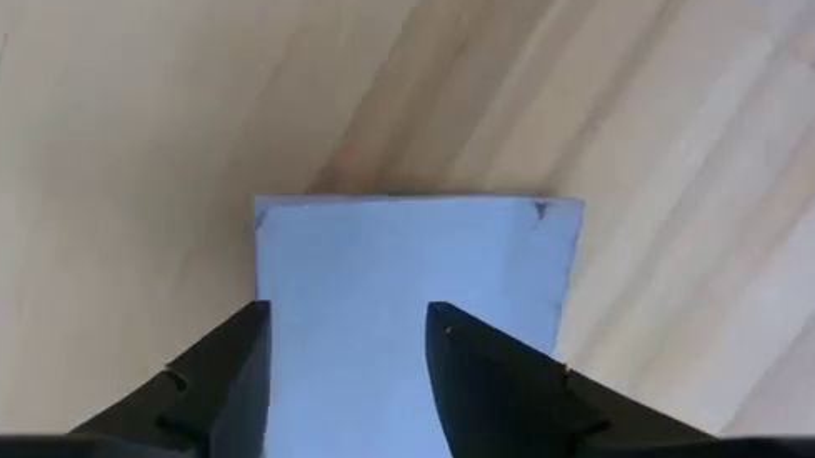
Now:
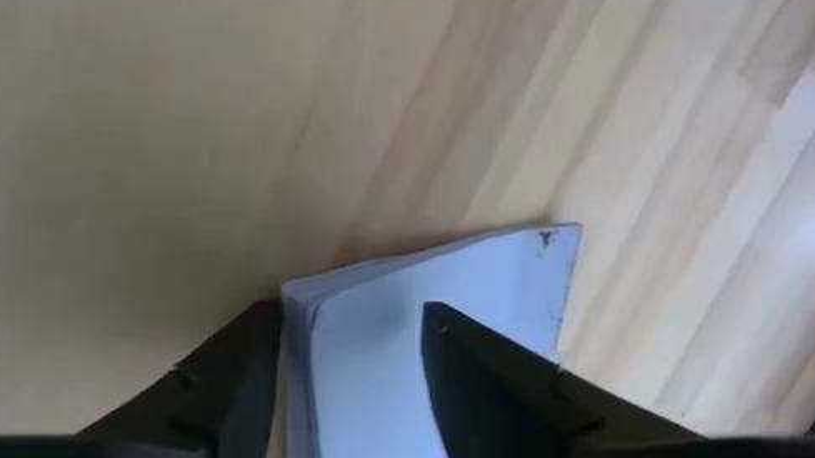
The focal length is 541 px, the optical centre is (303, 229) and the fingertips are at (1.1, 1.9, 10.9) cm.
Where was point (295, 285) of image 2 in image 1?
[272, 200]
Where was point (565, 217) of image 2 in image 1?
[569, 193]
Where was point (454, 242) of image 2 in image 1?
[436, 193]
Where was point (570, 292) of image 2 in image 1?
[572, 271]
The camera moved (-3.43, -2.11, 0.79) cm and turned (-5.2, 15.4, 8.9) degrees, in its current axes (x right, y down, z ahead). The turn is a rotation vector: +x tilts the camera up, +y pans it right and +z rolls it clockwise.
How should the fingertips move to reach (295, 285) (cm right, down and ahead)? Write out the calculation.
Same point in image 1: (272, 200)
Lens distortion: small
With the camera's turn undone = (272, 200) rotated by (5.2, -15.4, -8.9) degrees = (111, 165)
Parallax in x = 111 − 295 = -184 px
Pixels from centre = 111 − 303 = -192 px
Depth = (focal length × move right − pixels from centre × move ahead) ÷ parallax = (541 × (-3.43) − (-192) × 0.79) ÷ (-184) = (-1855.63 − (-151.68)) ÷ (-184) = -1703.95 ÷ (-184) = 9.3 cm
Right of the camera = (x − centre x) × depth ÷ focal length = (295 − 303) × 9.3 ÷ 541 = -0.1 cm
Down from the camera = (y − centre y) × depth ÷ focal length = (285 − 229) × 9.3 ÷ 541 = 1.0 cm
From the fingertips = (right, down, depth) − fingertips = (-0.1, 1.0, 9.3) − (1.1, 1.9, 10.9) = (-1.2, -0.9, -1.6) cm
Would the fingertips close on that exact spot? maybe
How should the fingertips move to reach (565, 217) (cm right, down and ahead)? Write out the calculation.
Same point in image 1: (569, 193)
Lens distortion: small
With the camera's turn undone = (569, 193) rotated by (5.2, -15.4, -8.9) degrees = (397, 121)
Parallax in x = 397 − 565 = -168 px
Pixels from centre = 397 − 303 = 94 px
Depth = (focal length × move right − pixels from centre × move ahead) ÷ parallax = (541 × (-3.43) − 94 × 0.79) ÷ (-168) = (-1855.63 − 74.26) ÷ (-168) = -1929.89 ÷ (-168) = 11.5 cm
Right of the camera = (x − centre x) × depth ÷ focal length = (565 − 303) × 11.5 ÷ 541 = 5.6 cm
Down from the camera = (y − centre y) × depth ÷ focal length = (217 − 229) × 11.5 ÷ 541 = -0.3 cm
From the fingertips = (right, down, depth) − fingertips = (5.6, -0.3, 11.5) − (1.1, 1.9, 10.9) = (4.5, -2.2, 0.6) cm
Would the fingertips close on that exact spot? maybe
